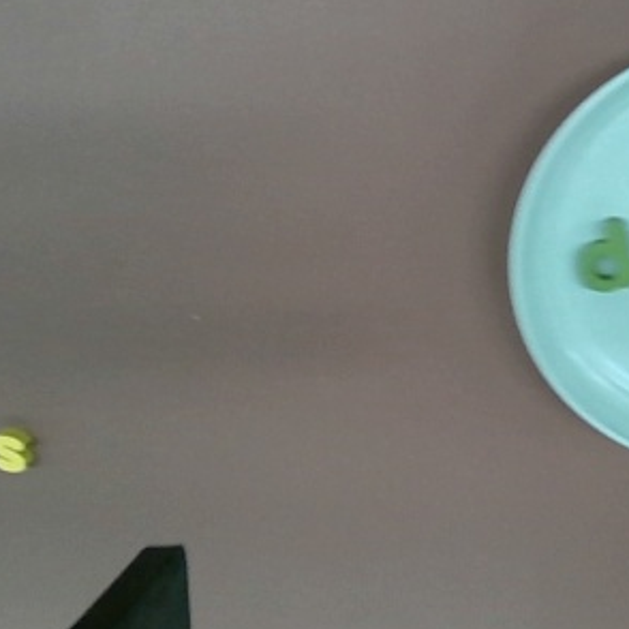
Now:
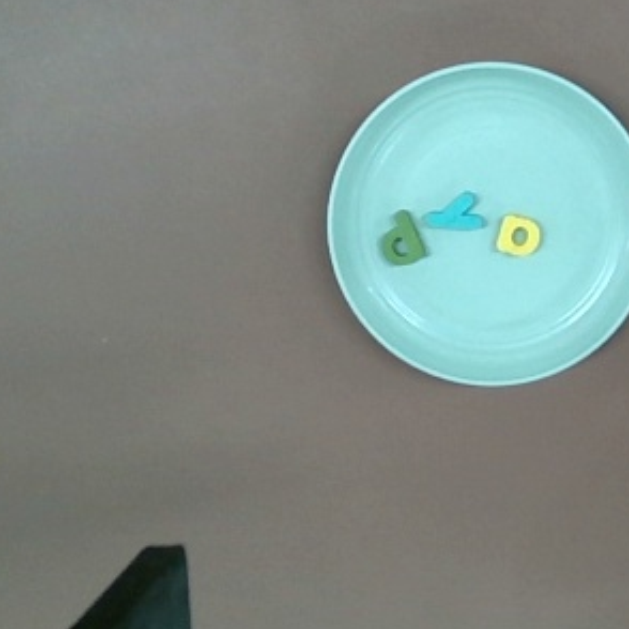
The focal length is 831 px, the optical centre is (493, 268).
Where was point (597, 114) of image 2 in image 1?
out of view
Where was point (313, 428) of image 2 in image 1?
[444, 467]
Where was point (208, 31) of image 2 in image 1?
out of view
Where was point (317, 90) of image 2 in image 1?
[525, 33]
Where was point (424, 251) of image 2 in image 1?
out of view
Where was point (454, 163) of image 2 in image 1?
out of view
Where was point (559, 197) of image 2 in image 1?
out of view
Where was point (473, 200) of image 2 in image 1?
out of view
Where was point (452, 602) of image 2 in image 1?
out of view
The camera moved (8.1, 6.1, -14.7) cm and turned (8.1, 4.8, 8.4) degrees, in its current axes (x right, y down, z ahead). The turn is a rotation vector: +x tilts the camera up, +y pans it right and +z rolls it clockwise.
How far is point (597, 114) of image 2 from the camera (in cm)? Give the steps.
In image 1: out of view, so can't triangulate
Depth by eye ≈ 48.8 cm
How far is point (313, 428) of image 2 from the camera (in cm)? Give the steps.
In image 1: (444, 467)
Lens distortion: small
With the camera's turn undone = (444, 467) rotated by (-8.1, -4.8, -8.4) degrees = (410, 609)
Parallax in y = 609 − 428 = 181 px
Pixels from centre = 609 − 268 = 341 px
Depth = (focal length × move down − pixels from centre × move ahead) ÷ parallax = (831 × 6.1 − 341 × (-14.7)) ÷ 181 = (5069.1 − (-5012.7)) ÷ 181 = 10081.8 ÷ 181 = 55.7 cm
